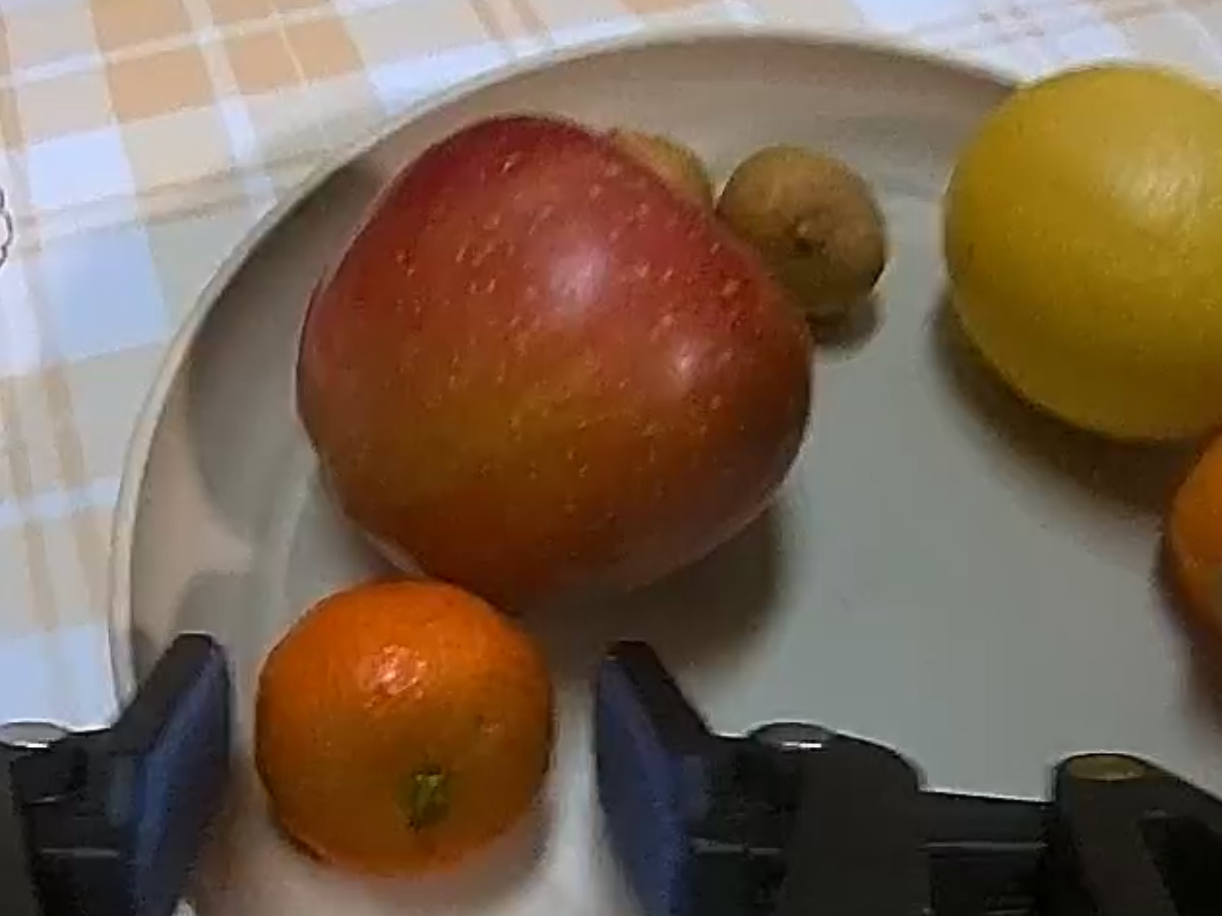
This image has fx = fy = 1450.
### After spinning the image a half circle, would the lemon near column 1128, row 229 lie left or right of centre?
Left.

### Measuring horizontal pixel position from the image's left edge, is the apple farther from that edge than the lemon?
No.

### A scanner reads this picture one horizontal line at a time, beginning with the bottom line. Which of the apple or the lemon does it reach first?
The apple.

